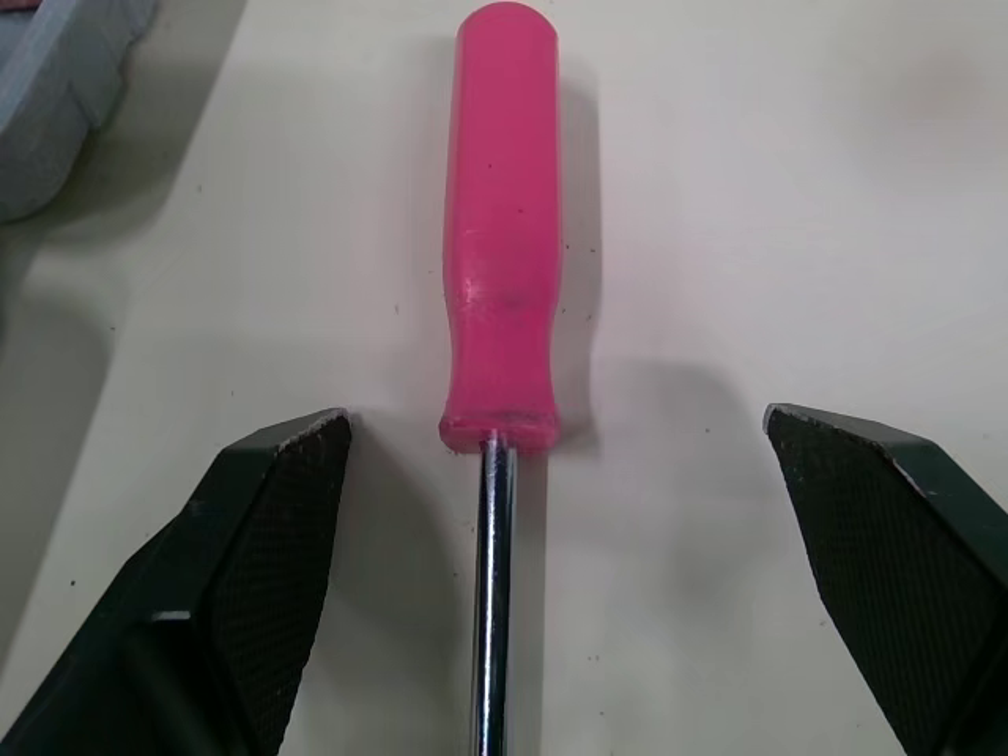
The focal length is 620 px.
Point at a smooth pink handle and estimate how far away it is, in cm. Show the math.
Pixel: (501, 208)
Opposite edges: (446, 227), (560, 228)
Apparent size = sqrt((560 - 446)**2 + (228 - 227)**2) = 114 px
Real size ~ 1.8 cm
Distance = focal length * real size / apparent size = 620 * 1.8 / 114 = 9.8 cm
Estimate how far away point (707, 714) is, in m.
0.092
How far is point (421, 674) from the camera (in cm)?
9.1
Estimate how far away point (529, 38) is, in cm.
10.9
